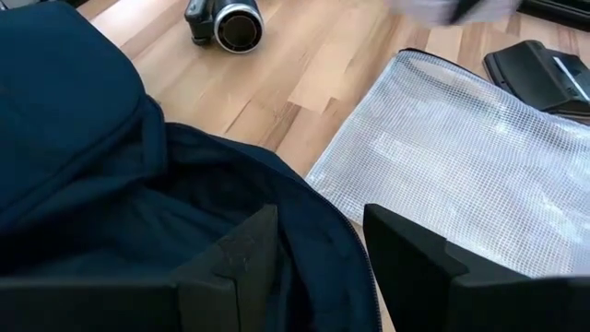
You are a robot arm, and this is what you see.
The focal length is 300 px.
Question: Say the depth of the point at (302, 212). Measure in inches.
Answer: 7.9 inches.

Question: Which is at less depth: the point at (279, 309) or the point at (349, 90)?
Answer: The point at (279, 309).

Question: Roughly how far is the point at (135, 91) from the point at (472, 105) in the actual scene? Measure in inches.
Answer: 13.9 inches.

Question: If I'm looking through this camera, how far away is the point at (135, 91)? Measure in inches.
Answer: 9.5 inches.

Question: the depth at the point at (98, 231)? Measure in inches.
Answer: 9.3 inches.

